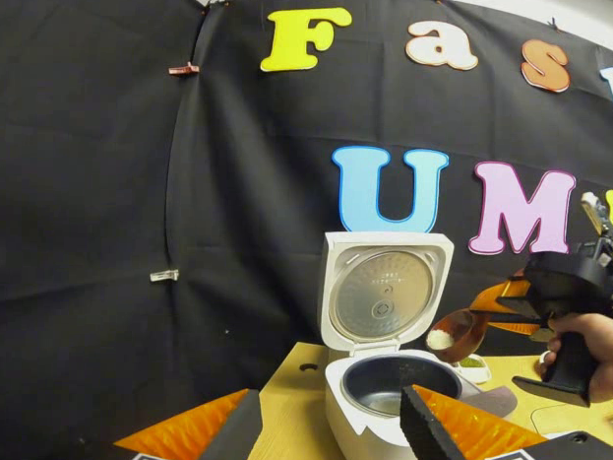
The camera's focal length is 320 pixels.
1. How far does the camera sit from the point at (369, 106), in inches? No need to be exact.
around 34 inches
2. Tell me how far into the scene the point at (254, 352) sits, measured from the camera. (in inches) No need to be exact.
around 39 inches
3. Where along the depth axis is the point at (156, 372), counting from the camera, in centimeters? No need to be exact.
around 81 centimeters
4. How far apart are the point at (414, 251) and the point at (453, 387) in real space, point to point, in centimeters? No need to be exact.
around 28 centimeters
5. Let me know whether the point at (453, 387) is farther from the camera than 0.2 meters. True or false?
true
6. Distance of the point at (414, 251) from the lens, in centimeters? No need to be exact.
around 51 centimeters
